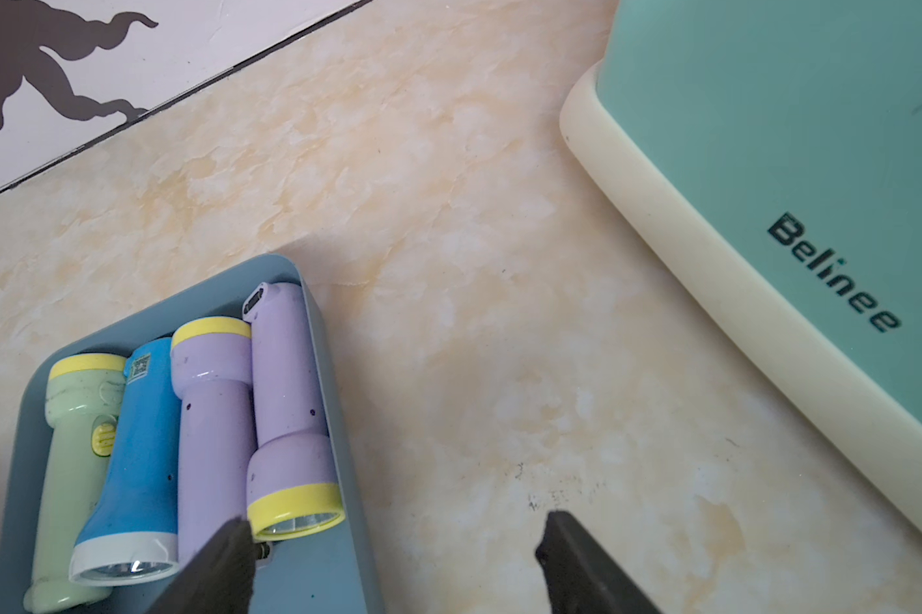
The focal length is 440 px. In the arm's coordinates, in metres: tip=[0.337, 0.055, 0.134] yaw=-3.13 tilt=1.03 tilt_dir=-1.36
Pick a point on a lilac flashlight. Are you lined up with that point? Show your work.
Lilac flashlight: pixel (293, 484)
Spot straight below the gripper: (485, 561)
Gap right in the image: about -0.074 m
Gap up in the image: about 0.026 m
Image right, in the arm's axes = (cos(yaw), sin(yaw)) = (cos(-3.13), sin(-3.13)) = (-1.000, -0.012)
Image up, in the arm's axes = (-sin(yaw), cos(yaw)) = (0.012, -1.000)
Move = gap right * image right + gap up * image up = -0.074 * (-1.000, -0.012) + 0.026 * (0.012, -1.000) = (0.074, -0.025) m
New position = tip + move = (0.337, 0.055) + (0.074, -0.025) = (0.411, 0.030) m
Distance to move = sqrt(0.074^2 + (-0.025)^2) = 0.078 m
Lined up (within 0.02 m)? 0.078 >= 0.02, so no
